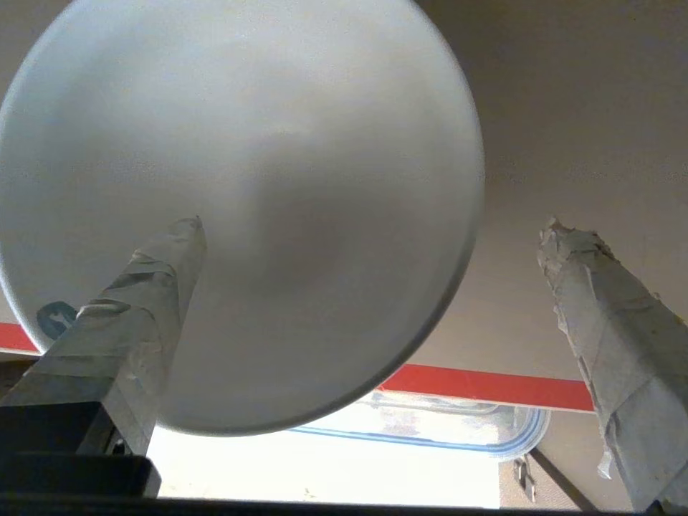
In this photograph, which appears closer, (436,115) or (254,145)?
(436,115)

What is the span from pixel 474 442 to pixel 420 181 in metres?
0.27

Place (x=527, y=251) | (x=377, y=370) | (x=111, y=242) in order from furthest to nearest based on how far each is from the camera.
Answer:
(x=527, y=251), (x=111, y=242), (x=377, y=370)

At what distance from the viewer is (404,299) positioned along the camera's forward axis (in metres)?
0.12

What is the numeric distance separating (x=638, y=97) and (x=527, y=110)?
1.52 inches

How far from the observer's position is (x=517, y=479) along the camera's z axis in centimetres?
49.5

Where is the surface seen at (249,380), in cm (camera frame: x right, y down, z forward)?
(-2.4, 3.1, 11.5)

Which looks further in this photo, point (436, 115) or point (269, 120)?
point (269, 120)

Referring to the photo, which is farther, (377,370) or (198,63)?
(198,63)

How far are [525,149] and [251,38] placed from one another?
0.10 m

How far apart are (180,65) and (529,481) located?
0.48 metres

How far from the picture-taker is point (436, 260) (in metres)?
0.11

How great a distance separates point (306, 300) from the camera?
138 millimetres

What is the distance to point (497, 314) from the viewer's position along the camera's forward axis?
158 mm

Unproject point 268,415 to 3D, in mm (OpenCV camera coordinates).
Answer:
(-17, 35, 102)

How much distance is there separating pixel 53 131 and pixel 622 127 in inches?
7.03

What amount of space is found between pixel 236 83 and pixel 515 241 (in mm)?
106

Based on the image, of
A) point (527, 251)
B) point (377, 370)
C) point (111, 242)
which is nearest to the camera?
point (377, 370)

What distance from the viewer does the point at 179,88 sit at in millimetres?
138

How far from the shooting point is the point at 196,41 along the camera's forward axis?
0.438 ft

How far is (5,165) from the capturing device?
0.11 m

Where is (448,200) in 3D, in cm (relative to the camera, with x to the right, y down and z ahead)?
(2.6, -1.5, 11.7)

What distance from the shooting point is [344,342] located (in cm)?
11.9
